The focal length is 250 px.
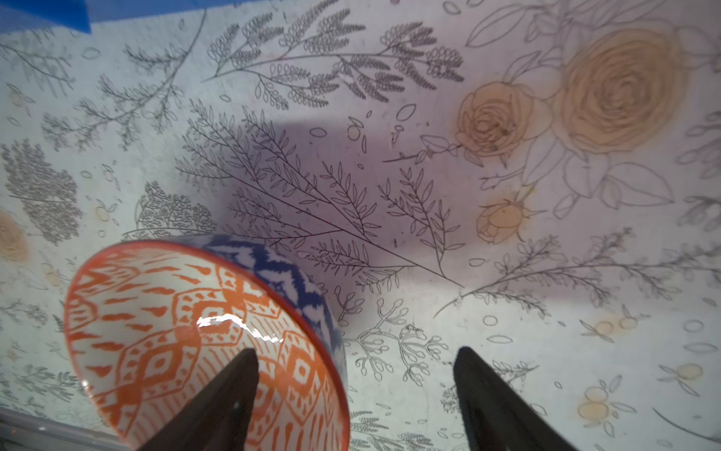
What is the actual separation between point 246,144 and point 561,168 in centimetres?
13.9

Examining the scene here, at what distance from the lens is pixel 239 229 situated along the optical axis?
0.14 m

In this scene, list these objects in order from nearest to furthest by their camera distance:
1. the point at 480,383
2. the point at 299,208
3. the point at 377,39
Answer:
the point at 480,383
the point at 377,39
the point at 299,208

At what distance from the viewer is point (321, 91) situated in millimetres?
111

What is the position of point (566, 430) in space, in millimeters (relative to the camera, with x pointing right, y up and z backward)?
(112, -105, -135)

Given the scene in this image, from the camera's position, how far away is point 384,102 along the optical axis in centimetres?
10.7

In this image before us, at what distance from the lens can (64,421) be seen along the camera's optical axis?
24.0cm

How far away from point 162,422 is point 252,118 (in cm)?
14.4

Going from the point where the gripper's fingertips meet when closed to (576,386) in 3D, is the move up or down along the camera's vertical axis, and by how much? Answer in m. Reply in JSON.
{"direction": "down", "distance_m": 0.027}

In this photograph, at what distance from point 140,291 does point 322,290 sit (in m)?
0.08

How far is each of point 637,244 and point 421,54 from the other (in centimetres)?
11.3

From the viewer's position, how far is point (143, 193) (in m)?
0.15

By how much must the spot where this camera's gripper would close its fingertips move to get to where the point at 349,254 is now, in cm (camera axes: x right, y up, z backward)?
(-0.3, 3.4, -3.6)

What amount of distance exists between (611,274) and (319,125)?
0.462 ft

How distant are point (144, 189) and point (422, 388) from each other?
0.19 meters

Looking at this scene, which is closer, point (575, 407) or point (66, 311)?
point (66, 311)

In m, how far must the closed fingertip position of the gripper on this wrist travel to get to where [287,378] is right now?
0.07

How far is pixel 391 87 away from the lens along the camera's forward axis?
105mm

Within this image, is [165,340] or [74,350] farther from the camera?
[165,340]

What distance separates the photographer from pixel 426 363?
140 millimetres

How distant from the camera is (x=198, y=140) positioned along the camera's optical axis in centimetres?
12.9

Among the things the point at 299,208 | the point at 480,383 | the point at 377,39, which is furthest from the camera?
the point at 299,208

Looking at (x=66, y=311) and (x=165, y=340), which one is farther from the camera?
(x=165, y=340)

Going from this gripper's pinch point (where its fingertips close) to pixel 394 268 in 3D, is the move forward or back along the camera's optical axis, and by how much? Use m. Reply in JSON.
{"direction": "forward", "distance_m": 0.033}

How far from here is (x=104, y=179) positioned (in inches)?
5.83

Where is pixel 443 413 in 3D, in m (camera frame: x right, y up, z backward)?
(0.051, -0.105, -0.147)

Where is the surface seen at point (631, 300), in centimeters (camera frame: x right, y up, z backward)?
(12.0, -3.3, -11.0)
